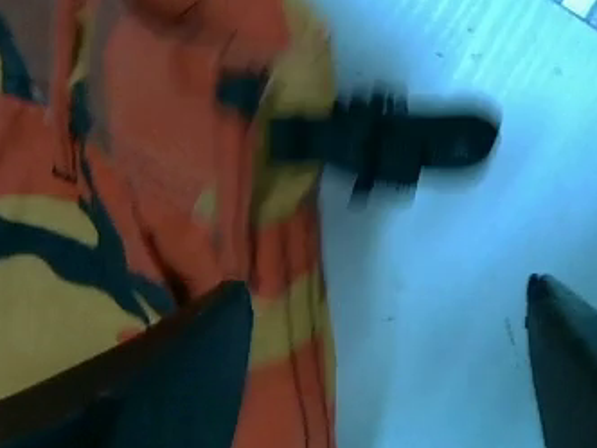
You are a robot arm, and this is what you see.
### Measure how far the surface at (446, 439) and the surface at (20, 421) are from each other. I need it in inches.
7.9 inches

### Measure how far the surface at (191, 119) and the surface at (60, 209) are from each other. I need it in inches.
2.1 inches

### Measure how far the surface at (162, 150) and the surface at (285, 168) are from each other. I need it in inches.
1.4 inches

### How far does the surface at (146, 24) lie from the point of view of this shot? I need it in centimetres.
20.6 centimetres

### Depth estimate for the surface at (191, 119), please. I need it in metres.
0.208 metres

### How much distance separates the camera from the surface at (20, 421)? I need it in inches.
3.2 inches

